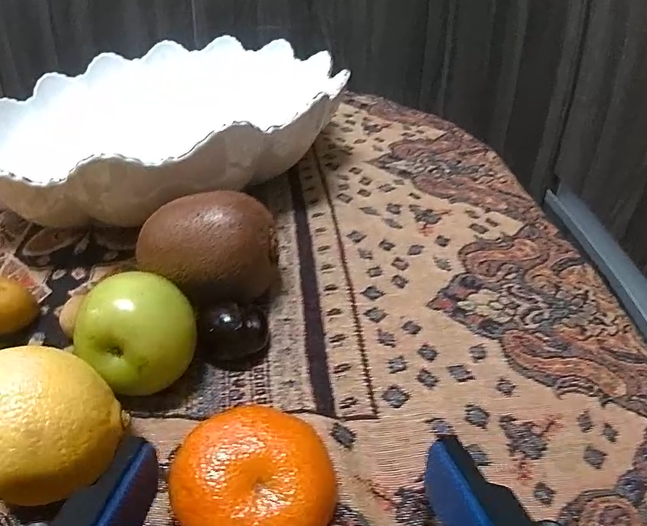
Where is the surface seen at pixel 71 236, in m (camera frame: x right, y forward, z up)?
(-0.156, 0.249, 0.021)

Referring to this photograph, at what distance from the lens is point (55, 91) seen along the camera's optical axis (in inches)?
13.33

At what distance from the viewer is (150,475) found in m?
0.10

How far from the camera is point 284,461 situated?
10.7cm

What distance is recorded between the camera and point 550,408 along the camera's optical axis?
0.16 m

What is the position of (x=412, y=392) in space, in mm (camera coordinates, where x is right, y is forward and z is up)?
(35, 166, -49)

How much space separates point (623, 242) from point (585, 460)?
0.936 feet

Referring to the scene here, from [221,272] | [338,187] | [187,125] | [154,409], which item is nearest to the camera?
[154,409]

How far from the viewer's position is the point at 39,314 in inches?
7.65

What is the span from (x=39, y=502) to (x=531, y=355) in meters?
0.20

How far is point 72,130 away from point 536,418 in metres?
0.40

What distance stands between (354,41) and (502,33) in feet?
0.91

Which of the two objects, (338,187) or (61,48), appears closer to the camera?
(338,187)

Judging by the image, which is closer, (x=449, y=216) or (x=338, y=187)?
(x=449, y=216)

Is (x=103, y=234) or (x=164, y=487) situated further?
(x=103, y=234)

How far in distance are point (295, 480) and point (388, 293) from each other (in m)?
0.12

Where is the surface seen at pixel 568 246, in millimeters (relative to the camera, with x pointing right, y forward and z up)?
(154, 253, 15)

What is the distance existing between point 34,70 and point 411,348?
33.38 inches

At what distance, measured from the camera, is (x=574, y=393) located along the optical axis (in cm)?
16.5

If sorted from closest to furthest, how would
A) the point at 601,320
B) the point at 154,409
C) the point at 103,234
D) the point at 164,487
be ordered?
the point at 164,487, the point at 154,409, the point at 601,320, the point at 103,234

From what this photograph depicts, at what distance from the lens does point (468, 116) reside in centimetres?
67.4

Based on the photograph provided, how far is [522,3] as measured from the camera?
1.489ft

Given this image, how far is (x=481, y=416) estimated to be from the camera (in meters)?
0.16
